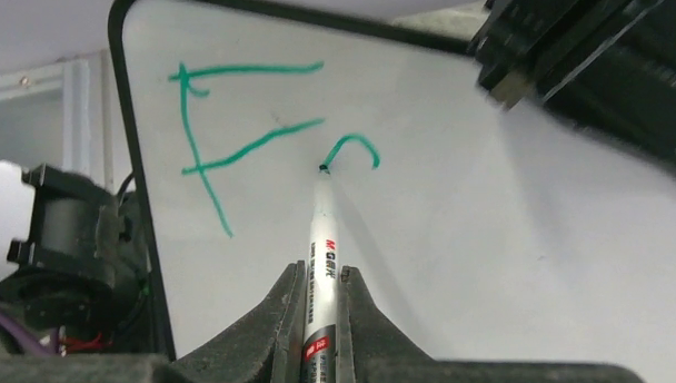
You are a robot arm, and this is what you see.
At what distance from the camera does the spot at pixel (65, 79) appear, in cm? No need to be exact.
The spot at pixel (65, 79) sits about 53 cm away.
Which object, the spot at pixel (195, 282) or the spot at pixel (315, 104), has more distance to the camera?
The spot at pixel (195, 282) lies farther out.
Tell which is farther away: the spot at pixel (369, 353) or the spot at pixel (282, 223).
My answer is the spot at pixel (282, 223).
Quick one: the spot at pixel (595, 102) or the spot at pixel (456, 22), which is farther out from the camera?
My answer is the spot at pixel (456, 22).
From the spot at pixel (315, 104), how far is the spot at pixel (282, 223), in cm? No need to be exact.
Close to 6 cm.
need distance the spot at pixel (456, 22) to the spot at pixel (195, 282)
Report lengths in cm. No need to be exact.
They're about 45 cm apart.
